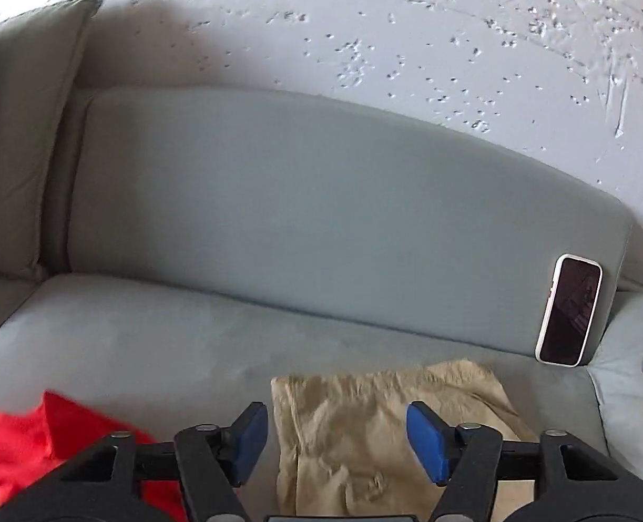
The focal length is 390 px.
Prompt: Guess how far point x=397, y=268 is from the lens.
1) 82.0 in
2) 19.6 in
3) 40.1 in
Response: 2)

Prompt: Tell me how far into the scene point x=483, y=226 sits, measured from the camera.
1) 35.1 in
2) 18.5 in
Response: 2)

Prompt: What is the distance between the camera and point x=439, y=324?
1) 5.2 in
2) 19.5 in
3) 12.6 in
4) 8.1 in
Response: 2)

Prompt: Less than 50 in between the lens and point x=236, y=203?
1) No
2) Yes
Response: 2)

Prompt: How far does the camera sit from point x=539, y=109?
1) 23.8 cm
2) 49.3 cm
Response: 2)

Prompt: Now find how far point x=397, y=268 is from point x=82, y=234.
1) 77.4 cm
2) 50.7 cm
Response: 2)

